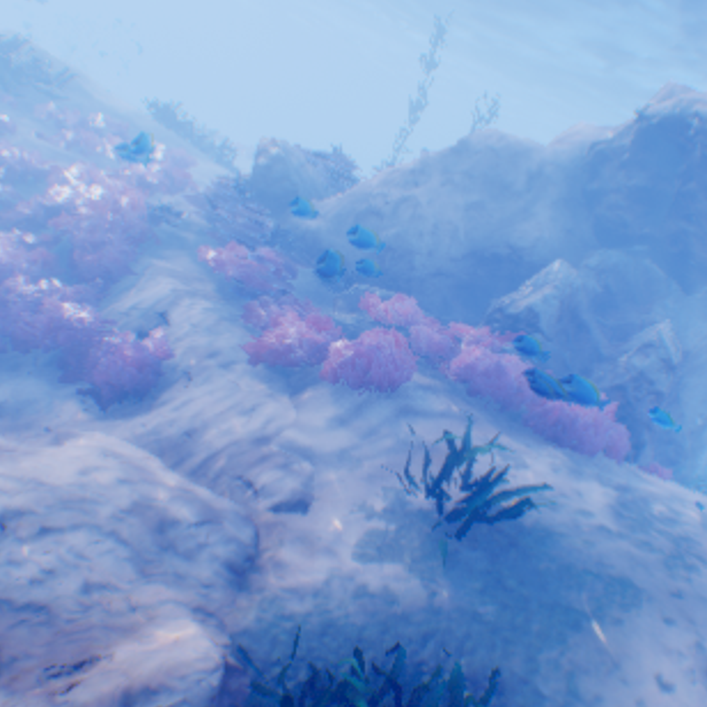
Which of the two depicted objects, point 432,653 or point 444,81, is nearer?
point 432,653

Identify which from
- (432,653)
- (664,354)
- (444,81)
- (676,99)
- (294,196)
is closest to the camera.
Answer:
(432,653)

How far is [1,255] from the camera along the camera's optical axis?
13.2 m

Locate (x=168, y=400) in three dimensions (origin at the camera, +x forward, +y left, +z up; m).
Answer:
(10.58, 2.59, -0.63)

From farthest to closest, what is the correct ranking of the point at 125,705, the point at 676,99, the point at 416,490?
1. the point at 676,99
2. the point at 416,490
3. the point at 125,705

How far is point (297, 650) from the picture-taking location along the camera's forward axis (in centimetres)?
658

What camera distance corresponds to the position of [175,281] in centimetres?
1337

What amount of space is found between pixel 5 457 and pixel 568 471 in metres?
6.83

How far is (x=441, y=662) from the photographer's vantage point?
6.66 meters

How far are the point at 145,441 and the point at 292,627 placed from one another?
13.2ft

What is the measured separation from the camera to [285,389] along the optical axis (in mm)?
10936

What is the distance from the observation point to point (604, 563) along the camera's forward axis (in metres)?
7.90

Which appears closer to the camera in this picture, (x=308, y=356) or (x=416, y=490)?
(x=416, y=490)

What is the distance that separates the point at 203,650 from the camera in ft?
19.1

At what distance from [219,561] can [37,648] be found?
6.35 ft

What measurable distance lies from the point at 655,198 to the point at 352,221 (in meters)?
6.35

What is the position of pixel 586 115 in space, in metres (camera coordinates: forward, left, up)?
(50.69, -16.60, 16.97)

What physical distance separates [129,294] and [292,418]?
495 centimetres

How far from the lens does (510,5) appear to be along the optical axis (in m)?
31.7

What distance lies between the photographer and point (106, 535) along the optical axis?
270 inches

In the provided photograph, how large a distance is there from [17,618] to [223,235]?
33.1 feet

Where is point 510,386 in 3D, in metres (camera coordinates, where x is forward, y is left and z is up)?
(11.19, -2.43, -0.48)

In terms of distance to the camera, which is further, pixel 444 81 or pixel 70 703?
pixel 444 81
